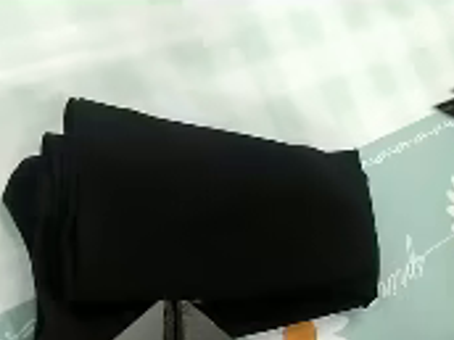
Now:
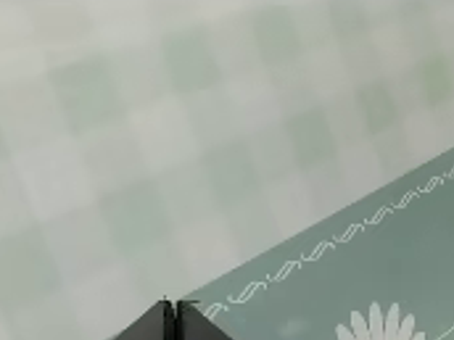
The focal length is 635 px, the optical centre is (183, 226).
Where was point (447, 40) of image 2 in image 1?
[345, 64]
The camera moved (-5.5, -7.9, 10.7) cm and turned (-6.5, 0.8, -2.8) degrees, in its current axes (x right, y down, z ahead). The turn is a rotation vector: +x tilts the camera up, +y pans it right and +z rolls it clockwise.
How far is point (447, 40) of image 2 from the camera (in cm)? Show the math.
In image 1: (345, 64)
Lens distortion: small
Without the rotation = (345, 64) rotated by (6.5, -0.8, 2.8) degrees = (351, -6)
Parallax in x = 351 - 447 = -96 px
Pixels from centre = 351 - 183 = 168 px
Depth = (focal length * move right - pixels from centre * move ahead) / parallax = (635 * (-5.5) - 168 * 10.7) / (-96) = (-3492.5 - 1797.6) / (-96) = -5290.1 / (-96) = 55.1 cm
